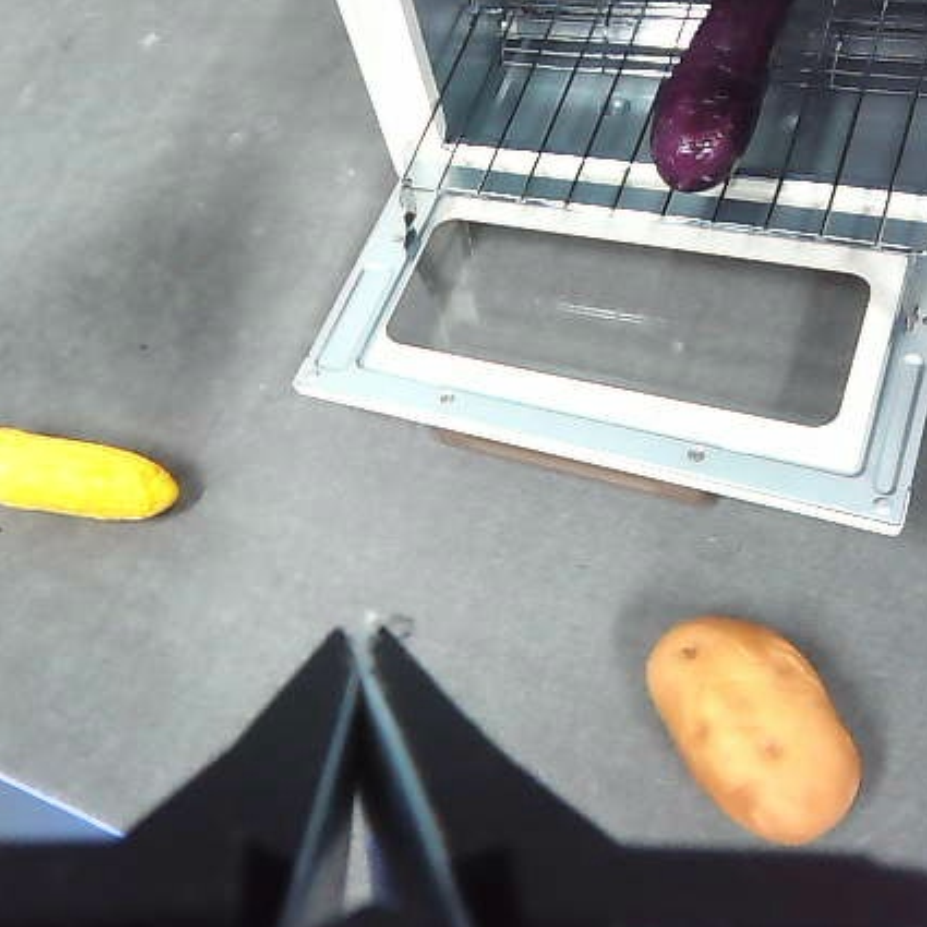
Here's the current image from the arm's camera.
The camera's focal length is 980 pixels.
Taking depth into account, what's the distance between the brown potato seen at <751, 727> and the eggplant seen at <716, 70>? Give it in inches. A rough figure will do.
11 in
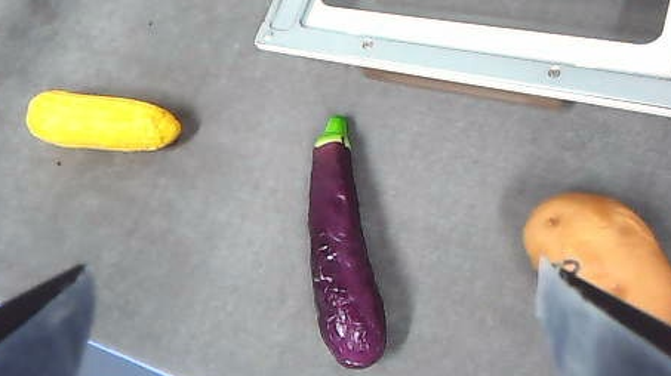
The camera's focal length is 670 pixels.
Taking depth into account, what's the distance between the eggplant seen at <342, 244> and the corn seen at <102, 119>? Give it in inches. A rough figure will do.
8 in
